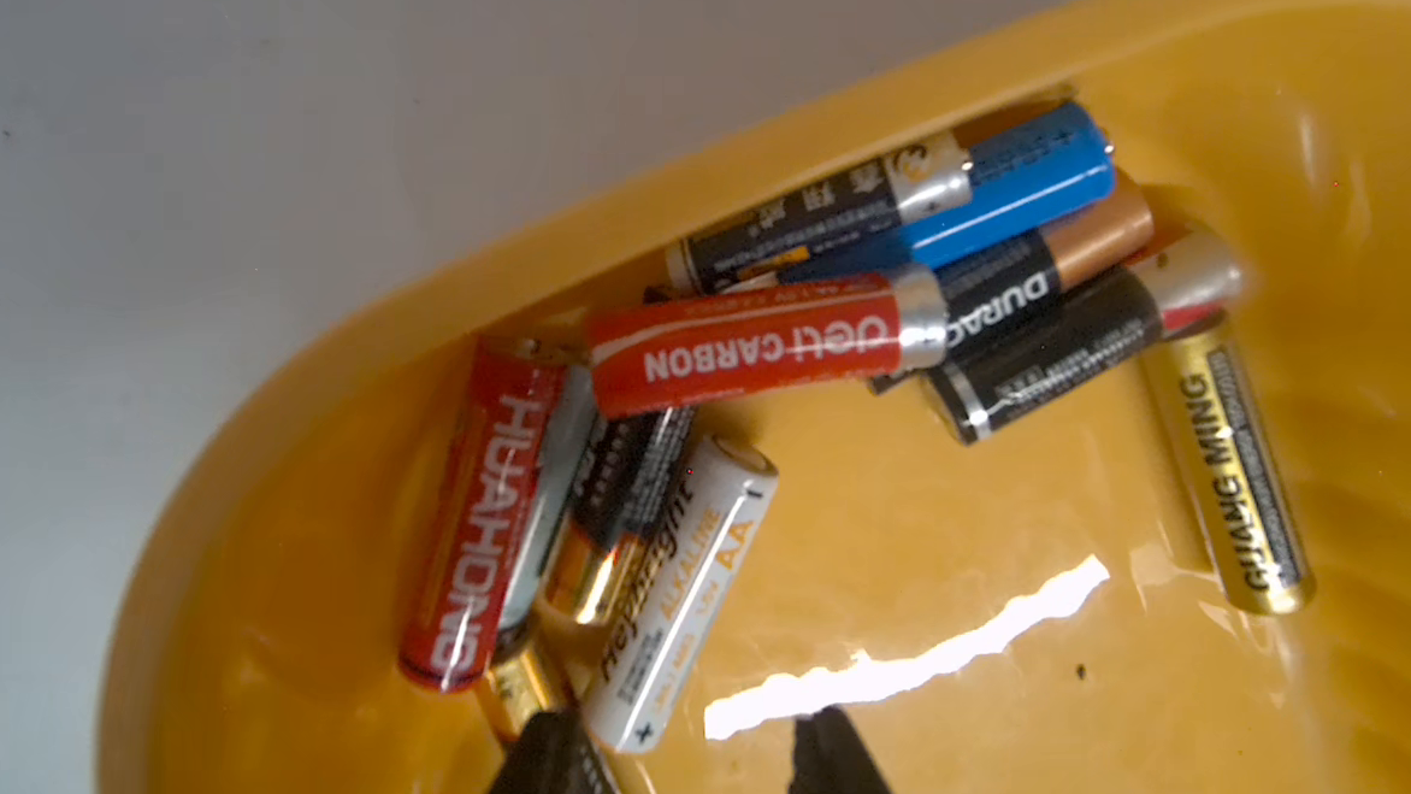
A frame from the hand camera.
| the black-gold battery seen at (1204, 400) len | 1.8 in |
| the white battery seen at (715, 511) len | 2.0 in |
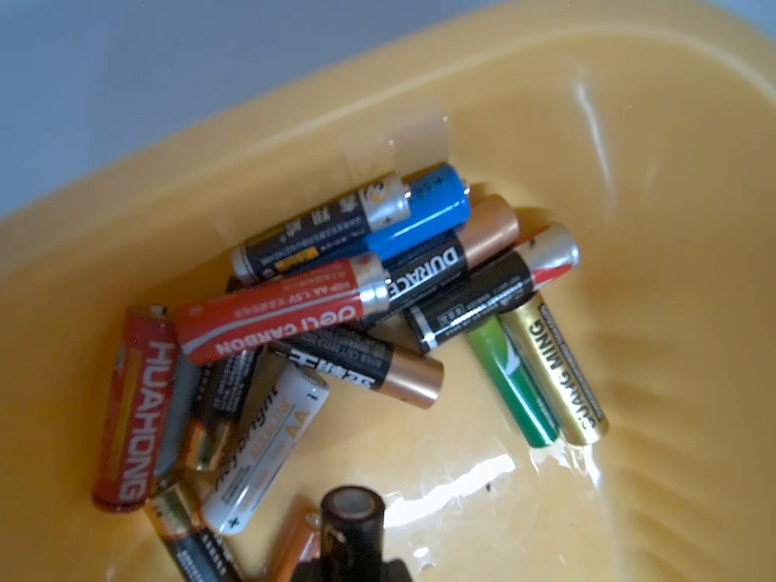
| the orange battery seen at (140, 378) len | 1.9 in |
| the gold battery seen at (532, 329) len | 1.8 in |
